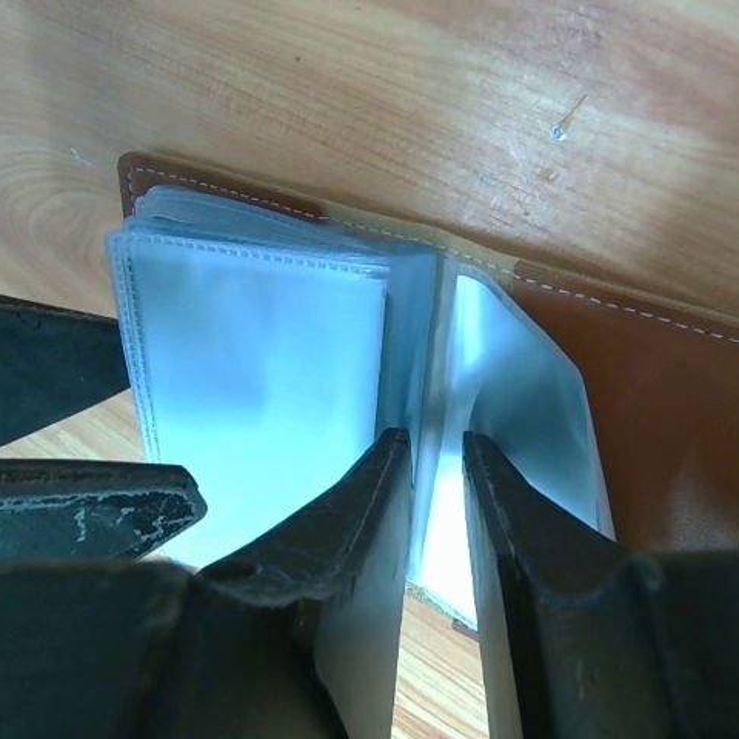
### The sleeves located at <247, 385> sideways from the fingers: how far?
The TCP must translate sideways to align with the sleeves located at <247, 385>, by 38 millimeters left.

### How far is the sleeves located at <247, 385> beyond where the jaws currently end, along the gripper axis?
Ignoring sideways offset, the sleeves located at <247, 385> is ahead of the fingertips along the gripper's pointing direction by 7 millimeters.

